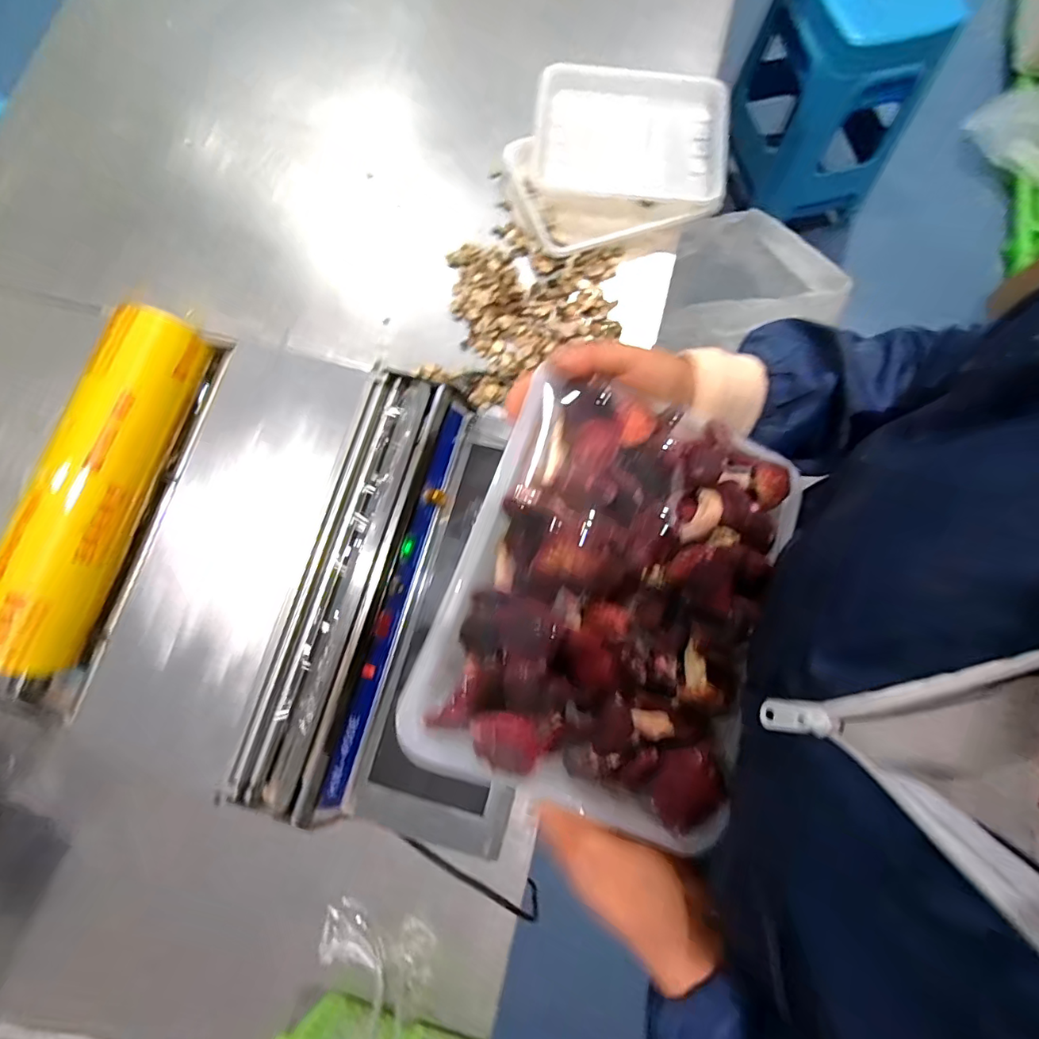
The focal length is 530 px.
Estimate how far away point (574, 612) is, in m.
0.294
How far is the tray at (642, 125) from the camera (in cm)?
74.9
